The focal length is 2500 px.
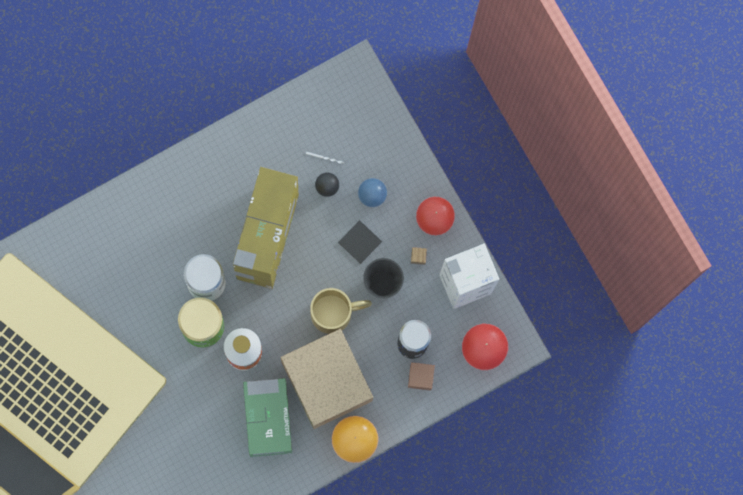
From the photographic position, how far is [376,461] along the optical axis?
498.6 centimetres

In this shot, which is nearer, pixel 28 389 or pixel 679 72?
pixel 28 389

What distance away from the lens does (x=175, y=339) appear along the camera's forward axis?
431.8cm

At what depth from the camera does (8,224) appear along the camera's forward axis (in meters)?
5.039

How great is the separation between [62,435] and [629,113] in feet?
4.802

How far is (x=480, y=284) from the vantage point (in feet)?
13.597

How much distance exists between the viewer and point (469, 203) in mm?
5065

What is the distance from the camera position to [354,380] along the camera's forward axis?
4229mm

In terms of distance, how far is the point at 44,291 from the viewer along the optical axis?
4.313 metres

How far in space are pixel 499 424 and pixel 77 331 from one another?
41.52 inches

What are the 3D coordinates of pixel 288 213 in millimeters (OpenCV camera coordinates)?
(-139, -58, 4177)

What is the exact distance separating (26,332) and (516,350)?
2.772ft

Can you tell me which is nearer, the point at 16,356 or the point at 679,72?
the point at 16,356

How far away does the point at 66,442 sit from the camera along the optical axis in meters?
4.275

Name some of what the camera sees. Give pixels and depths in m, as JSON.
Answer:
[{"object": "laptop", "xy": [60, 387], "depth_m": 4.289}, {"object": "box", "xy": [267, 418], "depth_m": 4.238}]

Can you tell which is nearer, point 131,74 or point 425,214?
point 425,214

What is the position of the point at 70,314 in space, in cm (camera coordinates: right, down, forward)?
(-51.9, 11.5, 430.8)

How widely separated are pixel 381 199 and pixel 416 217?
68 millimetres
